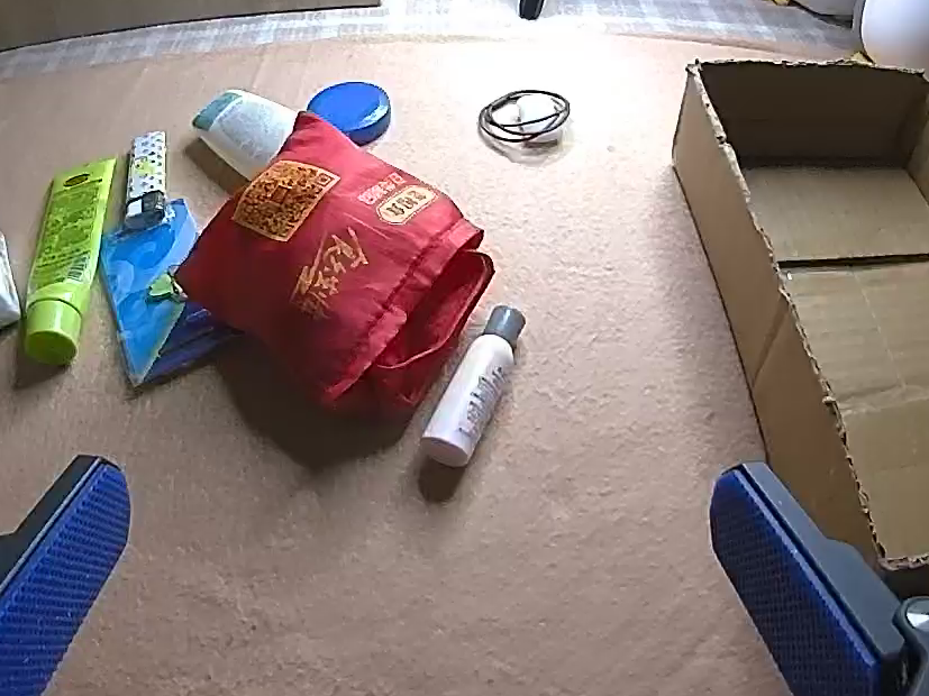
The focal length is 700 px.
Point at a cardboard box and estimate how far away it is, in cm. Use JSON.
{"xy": [928, 364], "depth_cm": 26.3}
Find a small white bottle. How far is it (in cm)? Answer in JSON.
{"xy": [479, 384], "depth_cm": 26.6}
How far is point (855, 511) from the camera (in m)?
0.176
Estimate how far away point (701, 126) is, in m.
0.303
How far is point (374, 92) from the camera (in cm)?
40.7
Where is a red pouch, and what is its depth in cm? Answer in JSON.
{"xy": [335, 257], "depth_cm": 26.9}
